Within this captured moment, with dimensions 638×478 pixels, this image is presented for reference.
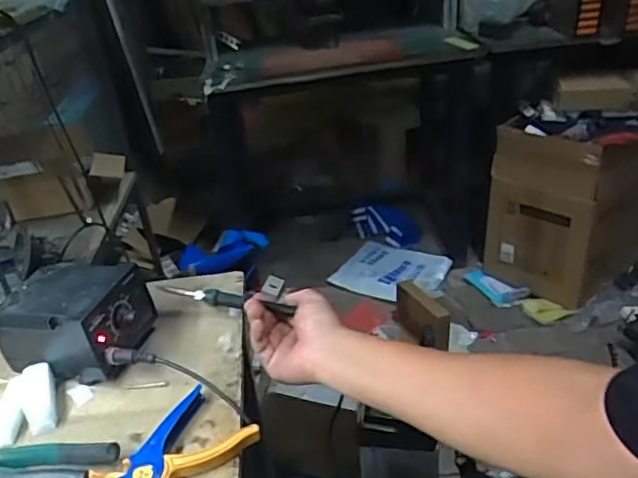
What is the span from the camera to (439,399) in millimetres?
511

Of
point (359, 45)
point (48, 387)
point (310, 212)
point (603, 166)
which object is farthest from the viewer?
point (310, 212)

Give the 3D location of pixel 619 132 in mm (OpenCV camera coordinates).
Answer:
(730, -260, 1563)

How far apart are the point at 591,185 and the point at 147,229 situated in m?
1.240

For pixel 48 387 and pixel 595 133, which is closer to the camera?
pixel 48 387

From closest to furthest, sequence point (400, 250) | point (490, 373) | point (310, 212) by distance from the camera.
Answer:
1. point (490, 373)
2. point (400, 250)
3. point (310, 212)

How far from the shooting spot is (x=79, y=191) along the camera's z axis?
45.33 inches

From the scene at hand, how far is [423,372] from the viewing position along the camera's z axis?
20.95 inches

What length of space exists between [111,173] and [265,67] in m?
0.570

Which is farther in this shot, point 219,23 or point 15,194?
point 219,23

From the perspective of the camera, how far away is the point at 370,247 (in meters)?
2.131

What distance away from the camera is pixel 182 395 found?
604mm

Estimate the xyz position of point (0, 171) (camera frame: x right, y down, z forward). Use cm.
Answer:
(-68.0, -14.5, 121.2)

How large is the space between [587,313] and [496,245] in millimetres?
303

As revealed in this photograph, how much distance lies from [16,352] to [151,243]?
1173 millimetres

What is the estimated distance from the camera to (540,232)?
5.688 feet

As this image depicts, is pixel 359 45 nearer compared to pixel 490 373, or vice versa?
pixel 490 373

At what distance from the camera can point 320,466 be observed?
1286 mm

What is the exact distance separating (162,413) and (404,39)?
1.465 meters

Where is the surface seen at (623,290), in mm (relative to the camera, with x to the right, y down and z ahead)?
(870, 150, 1822)

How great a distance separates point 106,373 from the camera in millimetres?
603

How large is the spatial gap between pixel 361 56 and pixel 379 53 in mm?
68

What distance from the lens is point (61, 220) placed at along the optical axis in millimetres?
1301
